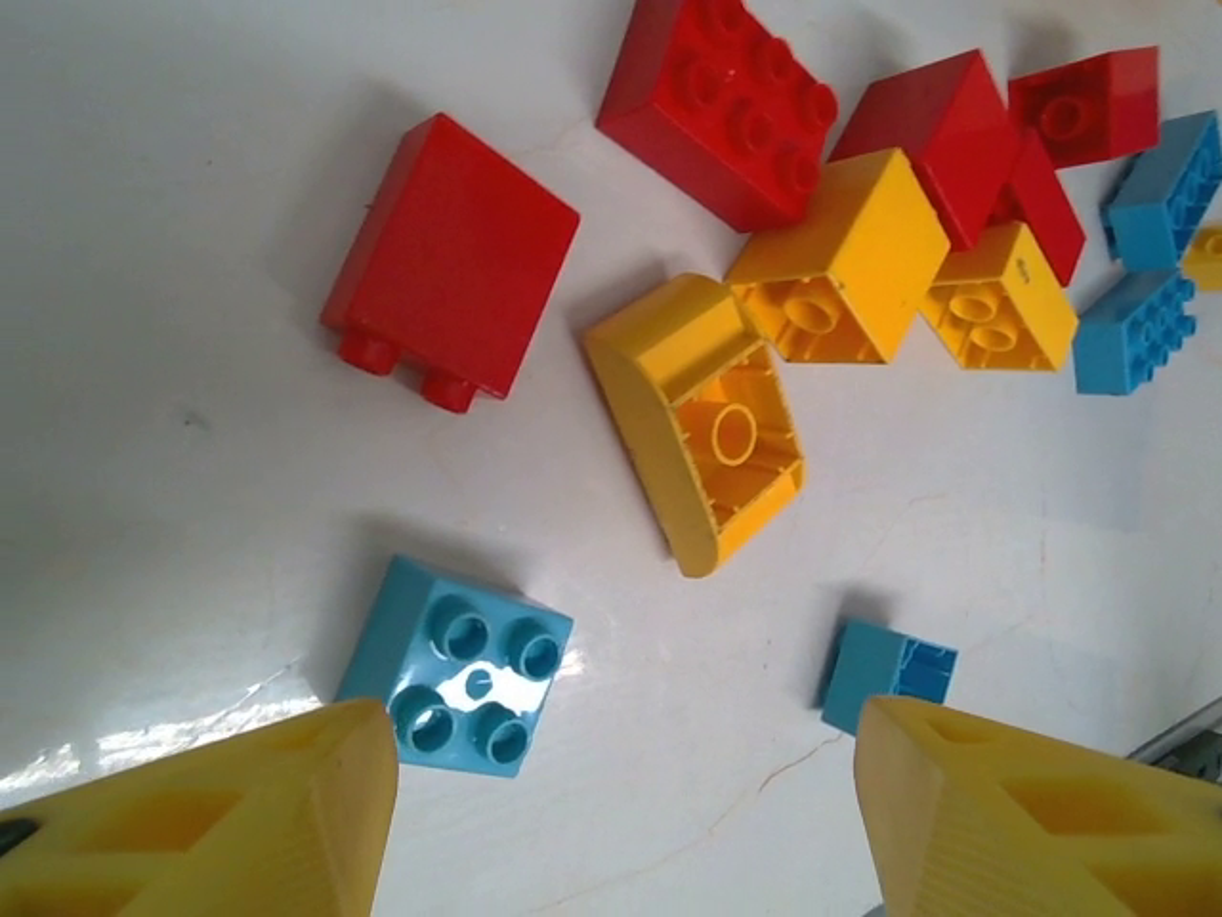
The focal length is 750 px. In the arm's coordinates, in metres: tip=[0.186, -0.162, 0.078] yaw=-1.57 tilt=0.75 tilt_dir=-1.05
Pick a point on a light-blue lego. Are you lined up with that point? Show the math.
Light-blue lego: at (461, 658)
Going straight down, the gripper lands at: (464, 644)
Error right in the image ≈ -0.001 m
Error up in the image ≈ -0.002 m
Image right, in the arm's axes = (cos(yaw), sin(yaw)) = (cos(-1.57), sin(-1.57)) = (0.001, -1.000)
Image up, in the arm's axes = (-sin(yaw), cos(yaw)) = (1.000, 0.001)
Move = error right × image right + error up × image up = -0.001 × (0.001, -1.000) + (-0.002) × (1.000, 0.001) = (-0.002, 0.001) m
Goal = tip + move = (0.186, -0.162) + (-0.002, 0.001) = (0.184, -0.161) m
Distance to move = √((-0.002)² + 0.001²) = 0.002 m
Lined up (within 0.02 m)? 0.002 < 0.02, so yes
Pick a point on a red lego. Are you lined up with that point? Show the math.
Red lego: at (447, 277)
Going straight down, the gripper lands at: (464, 644)
Error right in the image ≈ 0.001 m
Error up in the image ≈ 0.062 m
Image right, in the arm's axes = (cos(yaw), sin(yaw)) = (cos(-1.57), sin(-1.57)) = (0.001, -1.000)
Image up, in the arm's axes = (-sin(yaw), cos(yaw)) = (1.000, 0.001)
Move = error right × image right + error up × image up = 0.001 × (0.001, -1.000) + 0.062 × (1.000, 0.001) = (0.062, -0.001) m
Goal = tip + move = (0.186, -0.162) + (0.062, -0.001) = (0.248, -0.163) m
Distance to move = √(0.062² + (-0.001)²) = 0.062 m
Lined up (within 0.02 m)? 0.062 ≥ 0.02, so no
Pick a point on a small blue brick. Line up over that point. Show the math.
Small blue brick: at (881, 660)
Going straight down, the gripper lands at: (464, 644)
Error right in the image ≈ 0.130 m
Error up in the image ≈ -0.036 m
Image right, in the arm's axes = (cos(yaw), sin(yaw)) = (cos(-1.57), sin(-1.57)) = (0.001, -1.000)
Image up, in the arm's axes = (-sin(yaw), cos(yaw)) = (1.000, 0.001)
Move = error right × image right + error up × image up = 0.130 × (0.001, -1.000) + (-0.036) × (1.000, 0.001) = (-0.036, -0.130) m
Goal = tip + move = (0.186, -0.162) + (-0.036, -0.130) = (0.150, -0.292) m
Distance to move = √((-0.036)² + (-0.130)²) = 0.135 m
Already lined up (within 0.02 m)? 0.135 ≥ 0.02, so no
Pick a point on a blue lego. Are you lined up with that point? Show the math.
Blue lego: at (1156, 209)
Going straight down, the gripper lands at: (464, 644)
Error right in the image ≈ 0.292 m
Error up in the image ≈ 0.107 m
Image right, in the arm's axes = (cos(yaw), sin(yaw)) = (cos(-1.57), sin(-1.57)) = (0.001, -1.000)
Image up, in the arm's axes = (-sin(yaw), cos(yaw)) = (1.000, 0.001)
Move = error right × image right + error up × image up = 0.292 × (0.001, -1.000) + 0.107 × (1.000, 0.001) = (0.107, -0.292) m
Goal = tip + move = (0.186, -0.162) + (0.107, -0.292) = (0.293, -0.454) m
Distance to move = √(0.107² + (-0.292)²) = 0.311 m
Lined up (within 0.02 m)? 0.311 ≥ 0.02, so no
